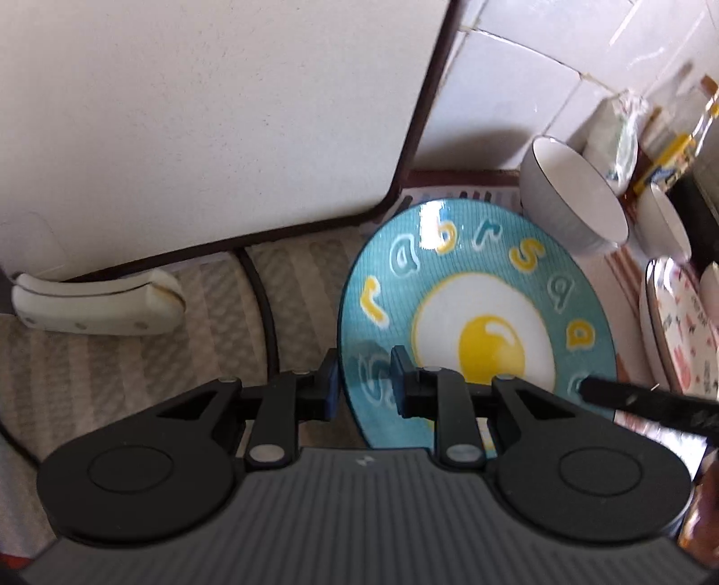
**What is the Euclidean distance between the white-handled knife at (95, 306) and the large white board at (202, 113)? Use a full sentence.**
The vector from the white-handled knife at (95, 306) to the large white board at (202, 113) has a length of 3.8in.

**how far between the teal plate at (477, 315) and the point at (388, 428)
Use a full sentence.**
The vector from the teal plate at (477, 315) to the point at (388, 428) has a length of 3.8in.

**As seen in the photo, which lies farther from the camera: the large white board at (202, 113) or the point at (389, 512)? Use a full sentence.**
Ranking the large white board at (202, 113) and the point at (389, 512) by depth, the farther comes out as the large white board at (202, 113).

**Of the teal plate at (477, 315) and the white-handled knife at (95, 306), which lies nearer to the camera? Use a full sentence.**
Comparing the teal plate at (477, 315) with the white-handled knife at (95, 306), the nearer to the camera is the white-handled knife.

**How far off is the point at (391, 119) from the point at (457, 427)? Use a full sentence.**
Measured point to point, the point at (457, 427) and the point at (391, 119) are 5.4in apart.

